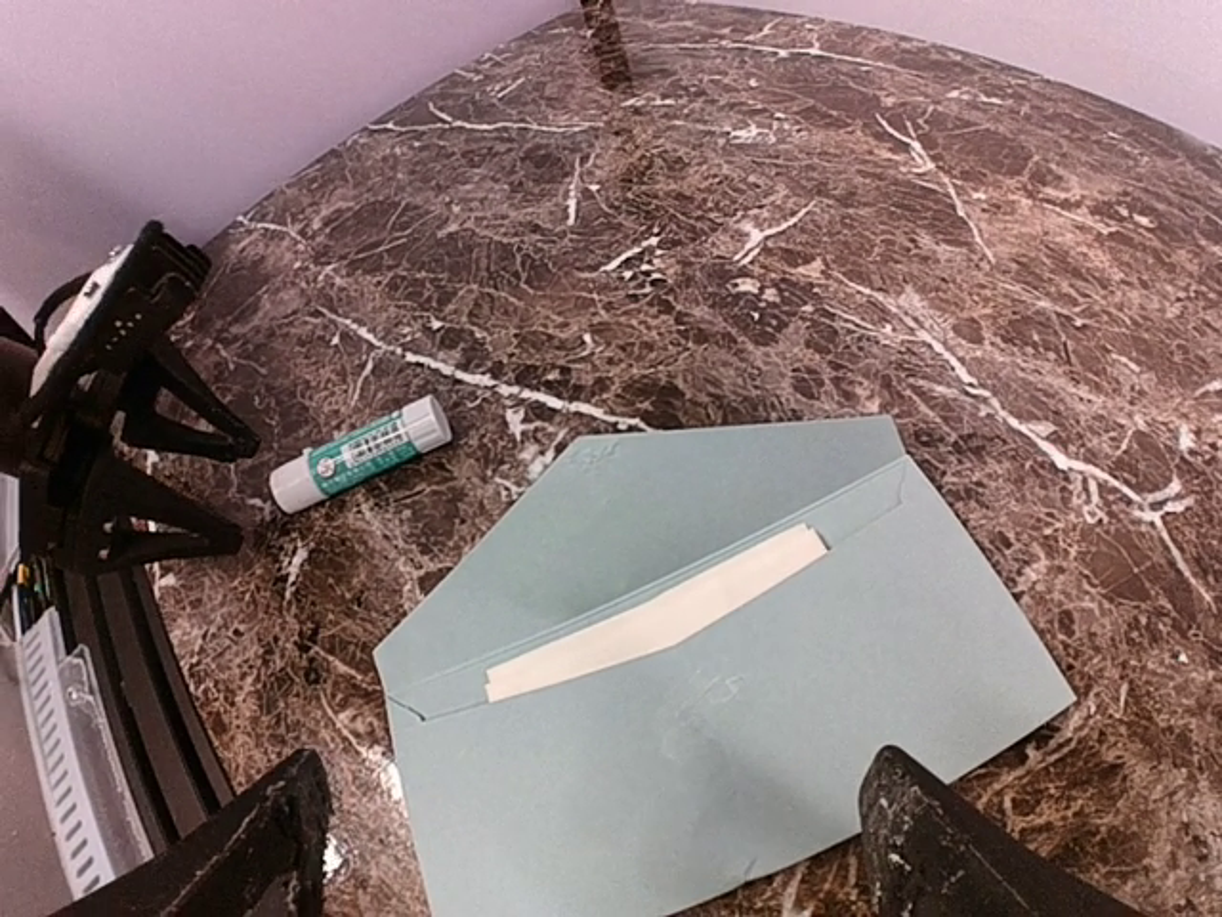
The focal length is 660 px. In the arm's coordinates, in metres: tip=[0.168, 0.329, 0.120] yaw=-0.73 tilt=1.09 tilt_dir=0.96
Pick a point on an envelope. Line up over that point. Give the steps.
Envelope: pixel (655, 782)
Where the gripper would land: (675, 831)
Error right in the image ≈ -0.005 m
Error up in the image ≈ 0.016 m
Image right, in the arm's axes = (cos(yaw), sin(yaw)) = (cos(-0.73), sin(-0.73)) = (0.745, -0.667)
Image up, in the arm's axes = (-sin(yaw), cos(yaw)) = (0.667, 0.745)
Move = error right × image right + error up × image up = -0.005 × (0.745, -0.667) + 0.016 × (0.667, 0.745) = (0.007, 0.015) m
Goal = tip + move = (0.168, 0.329) + (0.007, 0.015) = (0.175, 0.344) m
Length of the move = √(0.007² + 0.015²) = 0.017 m
Lined up already (within 0.02 m)? 0.017 < 0.02, so yes
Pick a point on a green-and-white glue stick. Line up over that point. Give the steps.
Green-and-white glue stick: pixel (413, 430)
Where the gripper would land: (675, 831)
Error right in the image ≈ -0.104 m
Error up in the image ≈ 0.164 m
Image right, in the arm's axes = (cos(yaw), sin(yaw)) = (cos(-0.73), sin(-0.73)) = (0.745, -0.667)
Image up, in the arm's axes = (-sin(yaw), cos(yaw)) = (0.667, 0.745)
Move = error right × image right + error up × image up = -0.104 × (0.745, -0.667) + 0.164 × (0.667, 0.745) = (0.032, 0.192) m
Goal = tip + move = (0.168, 0.329) + (0.032, 0.192) = (0.200, 0.521) m
Length of the move = √(0.032² + 0.192²) = 0.195 m
Lined up already (within 0.02 m)? 0.195 ≥ 0.02, so no
